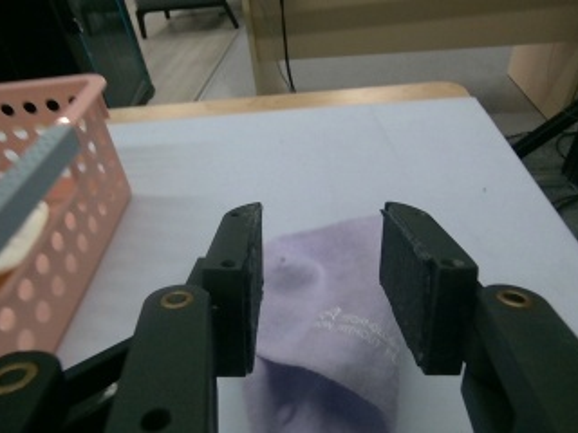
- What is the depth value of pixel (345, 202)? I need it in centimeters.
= 24.8
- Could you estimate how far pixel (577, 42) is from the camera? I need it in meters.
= 1.357
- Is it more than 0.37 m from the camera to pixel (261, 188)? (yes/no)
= no
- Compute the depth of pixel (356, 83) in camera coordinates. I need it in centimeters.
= 203.6
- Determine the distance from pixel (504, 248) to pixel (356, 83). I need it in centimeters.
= 197.5
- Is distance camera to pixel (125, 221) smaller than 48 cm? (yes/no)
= yes
